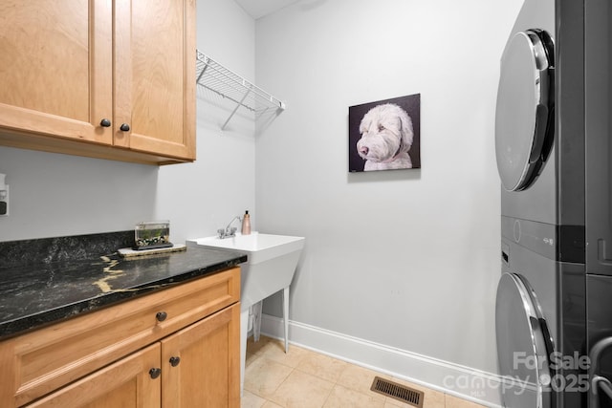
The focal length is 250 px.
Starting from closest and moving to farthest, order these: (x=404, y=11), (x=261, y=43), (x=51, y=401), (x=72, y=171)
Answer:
(x=51, y=401)
(x=72, y=171)
(x=404, y=11)
(x=261, y=43)

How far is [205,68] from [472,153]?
5.60 feet

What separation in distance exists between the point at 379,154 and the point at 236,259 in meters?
1.18

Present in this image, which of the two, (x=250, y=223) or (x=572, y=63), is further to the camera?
(x=250, y=223)

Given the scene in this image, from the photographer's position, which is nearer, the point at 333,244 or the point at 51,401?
the point at 51,401

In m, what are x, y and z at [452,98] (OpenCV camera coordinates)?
(0.90, -0.65, 1.54)

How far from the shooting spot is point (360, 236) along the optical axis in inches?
72.2

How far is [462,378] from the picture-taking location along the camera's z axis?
4.99 feet

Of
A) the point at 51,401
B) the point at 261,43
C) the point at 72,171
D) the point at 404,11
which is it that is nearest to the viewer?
the point at 51,401

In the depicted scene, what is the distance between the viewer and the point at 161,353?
0.86 metres

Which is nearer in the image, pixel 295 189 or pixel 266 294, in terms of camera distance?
pixel 266 294

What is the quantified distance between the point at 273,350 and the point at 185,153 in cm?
164

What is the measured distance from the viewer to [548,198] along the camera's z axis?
28.5 inches

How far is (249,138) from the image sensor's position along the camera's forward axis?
222cm

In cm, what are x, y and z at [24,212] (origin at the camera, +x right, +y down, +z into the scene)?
(-115, 4, 102)

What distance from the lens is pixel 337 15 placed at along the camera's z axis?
6.22ft

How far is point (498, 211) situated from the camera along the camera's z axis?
1429 mm

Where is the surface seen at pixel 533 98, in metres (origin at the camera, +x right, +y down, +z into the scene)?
(0.70, -0.32, 0.77)

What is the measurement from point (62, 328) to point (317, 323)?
1.66 meters

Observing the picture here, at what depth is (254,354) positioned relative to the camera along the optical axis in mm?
1931

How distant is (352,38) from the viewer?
1845 mm

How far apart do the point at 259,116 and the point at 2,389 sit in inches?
82.8

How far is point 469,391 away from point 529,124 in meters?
1.57
